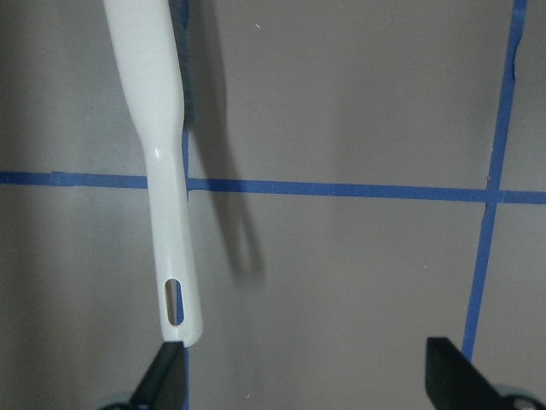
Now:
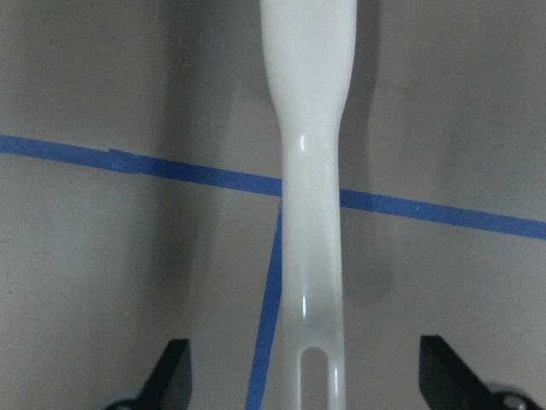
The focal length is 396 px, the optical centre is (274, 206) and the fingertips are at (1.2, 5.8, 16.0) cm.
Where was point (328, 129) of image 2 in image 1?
[170, 141]
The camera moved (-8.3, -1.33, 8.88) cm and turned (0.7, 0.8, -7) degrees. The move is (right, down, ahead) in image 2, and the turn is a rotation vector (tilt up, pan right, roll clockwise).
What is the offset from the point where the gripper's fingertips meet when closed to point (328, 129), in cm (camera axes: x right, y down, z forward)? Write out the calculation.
In image 1: (170, 141)
Lens distortion: small
Corrected for the turn = (170, 141) rotated by (-0.7, -0.8, 7) degrees = (173, 133)
Shift in x = 173 - 328 = -155 px
Pixels from centre = 173 - 274 = -101 px
Depth = (focal length * move right - pixels from centre * move ahead) / shift = (396 * (-8.3) - (-101) * 8.88) / (-155) = (-3286.8 - (-896.88)) / (-155) = -2389.92 / (-155) = 15.4 cm
Right of the camera = (x - centre x) * depth / focal length = (328 - 274) * 15.4 / 396 = 2.1 cm
Down from the camera = (y - centre y) * depth / focal length = (129 - 206) * 15.4 / 396 = -3.0 cm
Offset = (right, down, depth) - fingertips = (2.1, -3.0, 15.4) - (1.2, 5.8, 16.0) = (0.9, -8.8, -0.6) cm
Is that point where the fingertips would close? no
